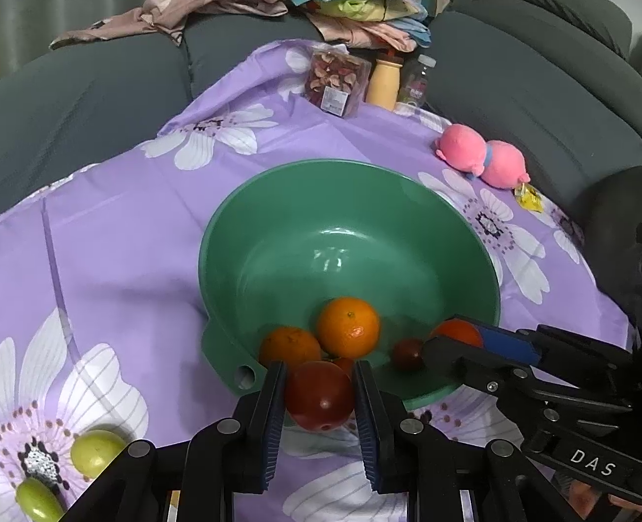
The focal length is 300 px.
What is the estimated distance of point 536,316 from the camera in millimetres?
288

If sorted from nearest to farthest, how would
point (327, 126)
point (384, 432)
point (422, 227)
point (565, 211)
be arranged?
point (384, 432)
point (422, 227)
point (327, 126)
point (565, 211)

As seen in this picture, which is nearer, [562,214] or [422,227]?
[422,227]

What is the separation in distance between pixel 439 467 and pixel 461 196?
1.393 ft

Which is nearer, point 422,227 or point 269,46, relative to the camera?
point 422,227

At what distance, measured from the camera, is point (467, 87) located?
0.548m

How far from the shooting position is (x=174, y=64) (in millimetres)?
393

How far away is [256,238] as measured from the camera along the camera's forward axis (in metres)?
0.248

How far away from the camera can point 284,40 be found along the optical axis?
435 mm

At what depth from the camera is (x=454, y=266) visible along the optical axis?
0.242 m

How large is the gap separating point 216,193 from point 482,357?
301 millimetres

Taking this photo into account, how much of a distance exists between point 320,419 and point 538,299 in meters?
0.350

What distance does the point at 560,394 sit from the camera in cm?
8.1

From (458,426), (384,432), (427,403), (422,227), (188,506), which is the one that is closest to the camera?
(188,506)

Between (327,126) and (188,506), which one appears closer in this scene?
(188,506)

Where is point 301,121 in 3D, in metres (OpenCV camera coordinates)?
(-0.029, -0.212, 0.423)

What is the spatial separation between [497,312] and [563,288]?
0.995 ft

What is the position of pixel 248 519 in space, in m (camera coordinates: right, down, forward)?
(-0.046, 0.159, 0.134)

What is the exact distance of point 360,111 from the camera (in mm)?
571

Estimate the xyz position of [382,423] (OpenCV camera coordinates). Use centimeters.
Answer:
(1.7, 4.6, 7.6)

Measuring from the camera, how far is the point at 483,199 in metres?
0.445

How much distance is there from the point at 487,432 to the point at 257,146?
1.365ft
